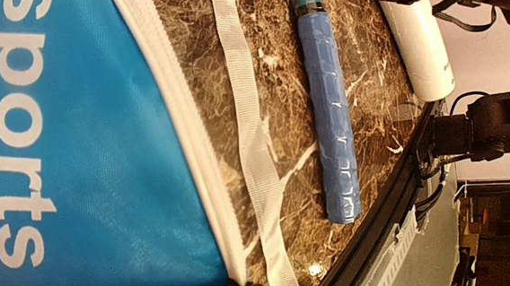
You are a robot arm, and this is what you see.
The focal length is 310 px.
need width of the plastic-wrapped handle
approx. 2.4 cm

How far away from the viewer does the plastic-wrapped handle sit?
approx. 20.1 cm

